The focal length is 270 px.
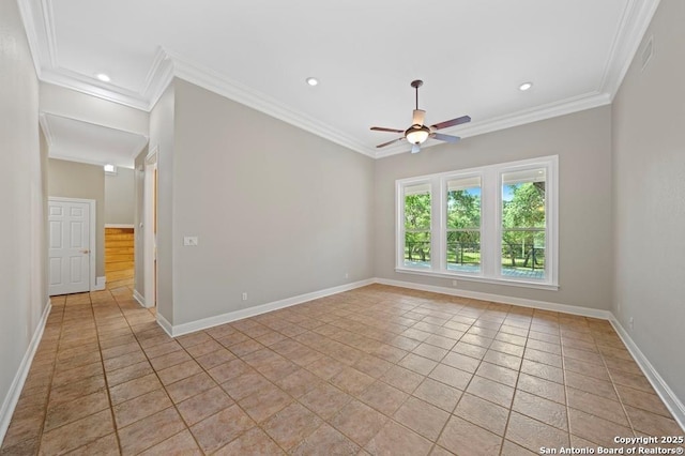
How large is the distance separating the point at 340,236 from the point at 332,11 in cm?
386

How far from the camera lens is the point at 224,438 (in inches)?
65.9

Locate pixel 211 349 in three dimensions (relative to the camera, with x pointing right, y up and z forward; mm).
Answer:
(-1434, -1329, 2916)

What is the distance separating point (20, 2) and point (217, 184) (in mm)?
2208

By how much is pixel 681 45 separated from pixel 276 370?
4.10 meters

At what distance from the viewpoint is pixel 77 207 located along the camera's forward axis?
5613mm

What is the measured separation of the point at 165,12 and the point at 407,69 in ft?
8.75

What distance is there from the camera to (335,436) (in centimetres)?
170

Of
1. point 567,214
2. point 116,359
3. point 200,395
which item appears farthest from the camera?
point 567,214

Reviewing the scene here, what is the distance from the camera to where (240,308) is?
3877 millimetres

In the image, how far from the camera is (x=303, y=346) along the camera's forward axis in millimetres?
3006

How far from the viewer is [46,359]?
8.79 feet

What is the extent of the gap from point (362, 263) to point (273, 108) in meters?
3.75

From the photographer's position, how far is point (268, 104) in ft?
13.8

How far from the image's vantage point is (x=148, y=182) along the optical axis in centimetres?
442

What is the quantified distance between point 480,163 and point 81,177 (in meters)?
8.21

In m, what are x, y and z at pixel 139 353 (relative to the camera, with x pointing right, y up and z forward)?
(-2.15, -1.33, 2.82)

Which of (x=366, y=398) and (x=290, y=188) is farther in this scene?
(x=290, y=188)

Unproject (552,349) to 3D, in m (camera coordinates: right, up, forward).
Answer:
(2.31, -1.34, 2.93)

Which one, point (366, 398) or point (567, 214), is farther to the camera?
point (567, 214)

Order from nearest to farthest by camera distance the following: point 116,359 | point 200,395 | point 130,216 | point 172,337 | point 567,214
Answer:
point 200,395 → point 116,359 → point 172,337 → point 567,214 → point 130,216

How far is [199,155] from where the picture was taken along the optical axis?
3463 mm

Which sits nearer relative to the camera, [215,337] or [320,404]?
[320,404]
